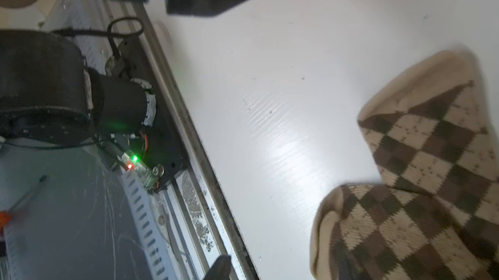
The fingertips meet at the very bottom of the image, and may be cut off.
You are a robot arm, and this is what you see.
(1) You're trying to reach the brown argyle sock. Move left or right?
(a) right (b) left
Solution: a
(2) how far ahead along the gripper direction is the brown argyle sock
(a) 6.5 cm (b) 10.0 cm (c) 15.4 cm (d) 23.8 cm
Solution: a
